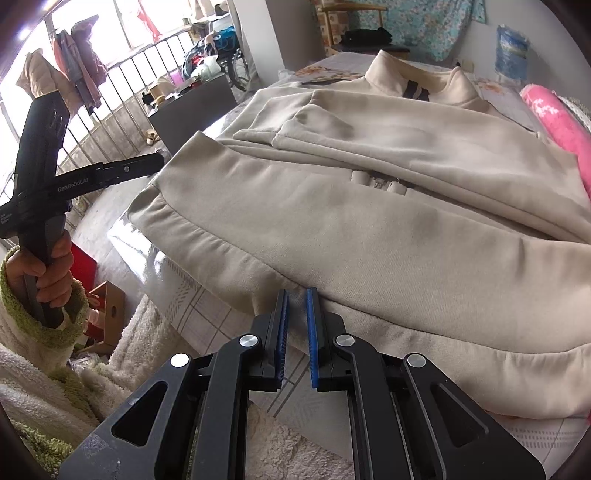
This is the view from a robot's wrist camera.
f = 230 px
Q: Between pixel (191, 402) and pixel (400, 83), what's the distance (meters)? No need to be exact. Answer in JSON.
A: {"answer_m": 0.36}
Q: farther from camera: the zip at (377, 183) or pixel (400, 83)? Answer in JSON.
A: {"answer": "pixel (400, 83)"}
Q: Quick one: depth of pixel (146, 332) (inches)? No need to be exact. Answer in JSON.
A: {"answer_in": 6}
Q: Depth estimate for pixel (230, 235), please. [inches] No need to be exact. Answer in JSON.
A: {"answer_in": 6}
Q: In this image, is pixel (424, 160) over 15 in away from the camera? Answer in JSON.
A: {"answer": false}
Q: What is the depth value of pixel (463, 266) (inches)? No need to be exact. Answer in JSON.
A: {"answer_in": 4}
